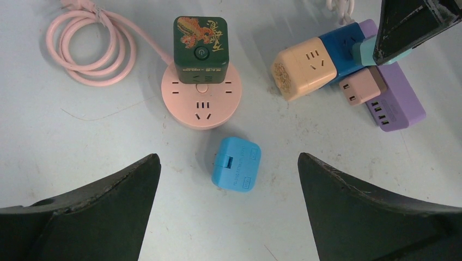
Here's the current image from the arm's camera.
Question: If this photo were flipped left-to-right, would the blue adapter appear to the right or left of the blue cube at (x=344, y=46)?
Options: right | left
Answer: right

Question: Which side of the blue cube at (x=344, y=46) do I nudge, left or right, so it ends up farther from the middle of the image?
Options: left | right
Answer: left

Question: Ranked by vertical place in the image, with rank 1 nearest the top edge, which of the blue cube at (x=344, y=46) or the blue adapter has the higher-numbered rank?
Options: the blue adapter | the blue cube
Answer: the blue adapter

